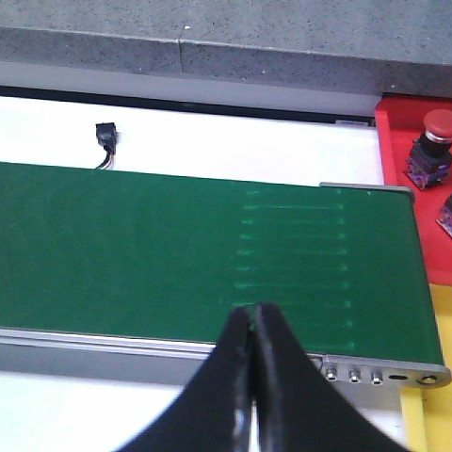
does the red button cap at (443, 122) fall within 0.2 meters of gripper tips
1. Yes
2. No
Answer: 2
